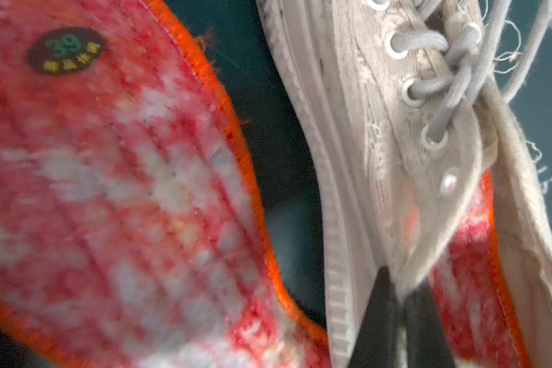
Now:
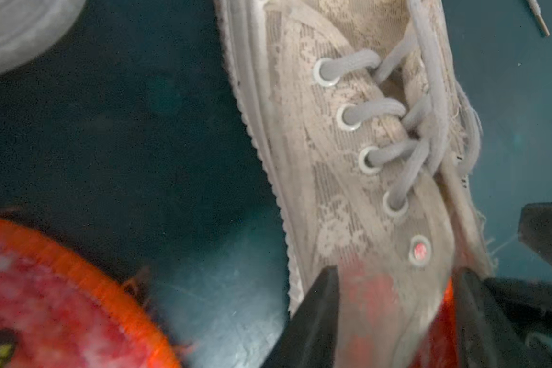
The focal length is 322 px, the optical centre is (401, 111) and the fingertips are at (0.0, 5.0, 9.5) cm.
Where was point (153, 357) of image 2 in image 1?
[219, 106]
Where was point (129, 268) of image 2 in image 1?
[197, 26]
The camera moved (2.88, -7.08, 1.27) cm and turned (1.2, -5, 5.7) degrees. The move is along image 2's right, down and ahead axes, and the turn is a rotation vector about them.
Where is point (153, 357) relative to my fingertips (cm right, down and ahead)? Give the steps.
In image 1: (219, 106)
Lens distortion: small
With the camera's turn undone = (219, 106) rotated by (-1.2, 5, -5.7) degrees = (255, 129)
Parallax in y = 129 − 357 = -228 px
Pixels from centre = 129 − 111 = 18 px
Depth = (focal length × move down − pixels from centre × move ahead) ÷ parallax = (322 × (-7.08) − 18 × 1.27) ÷ (-228) = (-2279.76 − 22.86) ÷ (-228) = -2302.62 ÷ (-228) = 10.1 cm
Right of the camera ≈ -7.8 cm
Down from the camera ≈ 7.3 cm
Offset = (right, down, depth) − fingertips = (-7.8, 7.3, 10.1) − (0.0, 5.0, 9.5) = (-7.8, 2.3, 0.6) cm
Between the fingers? no
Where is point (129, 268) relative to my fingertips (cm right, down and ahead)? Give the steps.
In image 1: (197, 26)
Lens distortion: small
With the camera's turn undone = (197, 26) rotated by (-1.2, 5, -5.7) degrees = (229, 55)
Parallax in y = 55 − 268 = -213 px
Pixels from centre = 55 − 111 = -56 px
Depth = (focal length × move down − pixels from centre × move ahead) ÷ parallax = (322 × (-7.08) − (-56) × 1.27) ÷ (-213) = (-2279.76 − (-71.12)) ÷ (-213) = -2208.64 ÷ (-213) = 10.4 cm
Right of the camera ≈ -8.8 cm
Down from the camera ≈ 4.8 cm
Offset = (right, down, depth) − fingertips = (-8.8, 4.8, 10.4) − (0.0, 5.0, 9.5) = (-8.8, -0.2, 0.9) cm
Between the fingers? no
